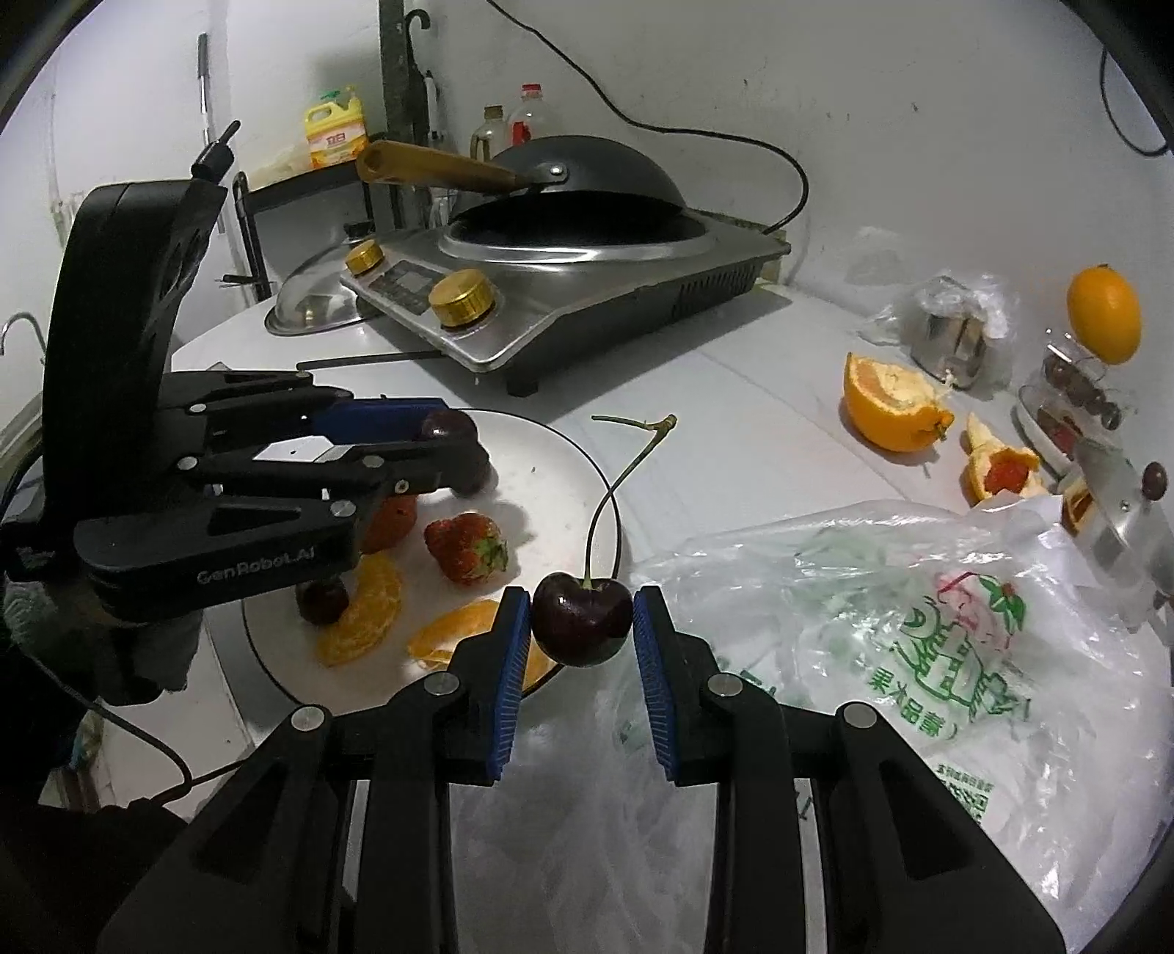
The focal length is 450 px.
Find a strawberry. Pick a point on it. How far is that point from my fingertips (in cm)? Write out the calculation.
Where the fingertips would meet: pixel (584, 605), depth ≈ 12.9 cm
Strawberry: pixel (467, 549), depth ≈ 18.1 cm
Ahead = object depth - fingertip depth = 18.1 - 12.9 = 5.2 cm
Right of the fingertips ≈ -4.8 cm
Down from the fingertips ≈ -0.8 cm
Straight-line distance = sqrt(ahead^2 + right^2 + down^2) = sqrt(5.2^2 + (-4.8)^2 + (-0.8)^2) = 7.1 cm
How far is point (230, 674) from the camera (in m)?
0.163
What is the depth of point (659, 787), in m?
0.138
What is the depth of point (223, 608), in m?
0.190
